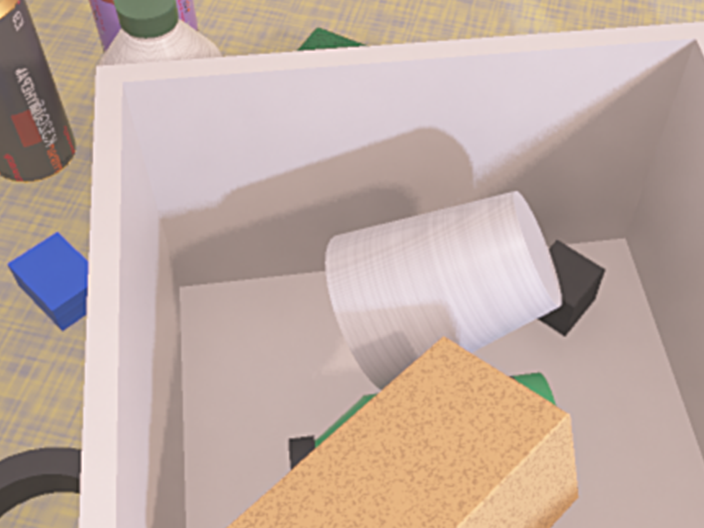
Q: How far does the block @ column 54, row 280 lie from the point of view of this shot?
A: The z-distance from the camera to the block @ column 54, row 280 is 57.4 centimetres.
Q: Is the cup @ column 438, row 281 at less than 20 centimetres from the camera?
A: no
Q: Estimate the camera's range to pixel column 521, row 175.
A: Pixel column 521, row 175 has a depth from the camera of 54.5 centimetres.
Q: distance from camera to pixel column 513, row 411?
A: In camera coordinates, pixel column 513, row 411 has a depth of 39.2 centimetres.
Q: camera to pixel column 356, row 30 distance pls
A: Pixel column 356, row 30 appears at a camera distance of 72.6 centimetres.
